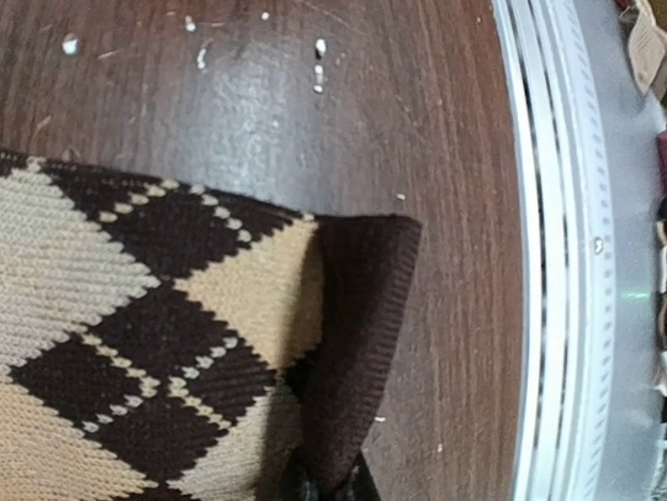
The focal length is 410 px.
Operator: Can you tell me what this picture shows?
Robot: A knitted brown, tan and beige argyle item with a dark ribbed cuff is seen over a dark wood-grain surface with a pale curved edge on the right.
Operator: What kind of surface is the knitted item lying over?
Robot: A dark brown wood-grain surface
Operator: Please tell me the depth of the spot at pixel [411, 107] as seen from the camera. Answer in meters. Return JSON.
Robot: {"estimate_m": 0.126}
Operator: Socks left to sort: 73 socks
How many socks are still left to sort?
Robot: 73 socks
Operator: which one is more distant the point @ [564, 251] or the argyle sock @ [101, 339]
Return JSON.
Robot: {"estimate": "point @ [564, 251]"}
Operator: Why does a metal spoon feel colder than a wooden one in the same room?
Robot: Metal conducts heat away from your hand faster than wood does.
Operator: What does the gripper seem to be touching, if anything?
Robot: Apparently the dark cuff of the argyle knit item
